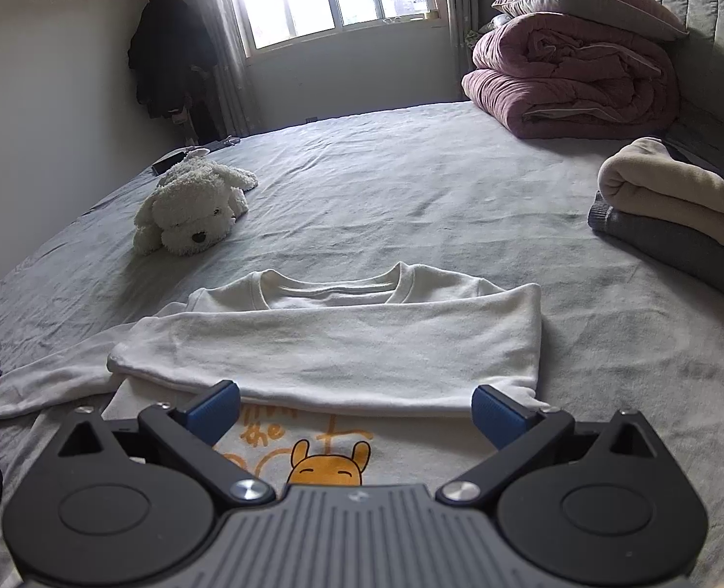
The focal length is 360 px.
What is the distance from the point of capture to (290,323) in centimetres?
29.1

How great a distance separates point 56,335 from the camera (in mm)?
362

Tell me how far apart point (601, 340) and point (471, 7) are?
2.191 metres

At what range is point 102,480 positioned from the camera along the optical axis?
0.048 m

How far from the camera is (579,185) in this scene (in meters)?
0.429

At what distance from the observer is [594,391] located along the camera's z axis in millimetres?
187

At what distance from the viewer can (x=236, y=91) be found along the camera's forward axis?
2.055 metres

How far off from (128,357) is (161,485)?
11.12 inches

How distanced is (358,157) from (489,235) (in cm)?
45.1

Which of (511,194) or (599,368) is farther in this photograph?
(511,194)

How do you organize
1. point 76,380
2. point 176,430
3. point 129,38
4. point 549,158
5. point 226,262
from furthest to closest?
point 129,38
point 549,158
point 226,262
point 76,380
point 176,430

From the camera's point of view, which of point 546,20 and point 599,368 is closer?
point 599,368

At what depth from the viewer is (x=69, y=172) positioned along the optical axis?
4.604 ft

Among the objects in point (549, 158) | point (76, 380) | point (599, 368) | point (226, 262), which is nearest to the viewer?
point (599, 368)

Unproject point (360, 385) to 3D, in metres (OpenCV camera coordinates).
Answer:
(-0.001, 0.058, 0.225)

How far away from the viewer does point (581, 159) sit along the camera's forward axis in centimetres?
52.6

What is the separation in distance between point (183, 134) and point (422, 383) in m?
2.756

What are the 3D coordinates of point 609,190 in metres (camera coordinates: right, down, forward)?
(0.259, -0.108, 0.302)

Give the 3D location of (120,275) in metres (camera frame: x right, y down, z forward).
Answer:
(-0.370, -0.030, 0.468)

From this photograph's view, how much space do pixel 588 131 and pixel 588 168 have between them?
0.250 meters

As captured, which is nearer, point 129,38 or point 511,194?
point 511,194

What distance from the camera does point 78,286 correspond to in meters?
0.478

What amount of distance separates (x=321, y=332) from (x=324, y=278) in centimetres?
9.2
